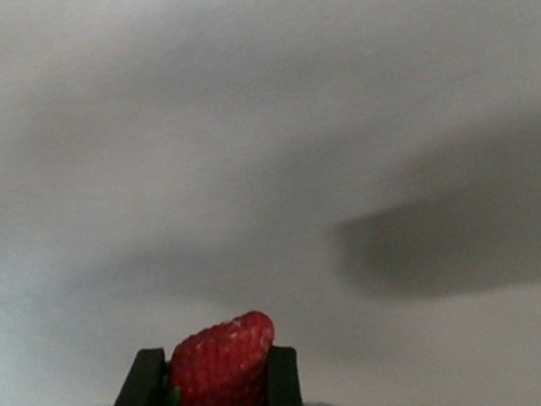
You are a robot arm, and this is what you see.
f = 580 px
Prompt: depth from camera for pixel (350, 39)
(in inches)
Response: The z-distance from the camera to pixel (350, 39) is 6.5 in.

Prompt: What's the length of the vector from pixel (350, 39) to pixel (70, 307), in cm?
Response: Pixel (350, 39) and pixel (70, 307) sit about 19.0 cm from each other.

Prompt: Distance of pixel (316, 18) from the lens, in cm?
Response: Looking through the camera, pixel (316, 18) is about 16.6 cm away.

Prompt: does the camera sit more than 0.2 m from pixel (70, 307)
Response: Yes.

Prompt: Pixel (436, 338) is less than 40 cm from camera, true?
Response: Yes.

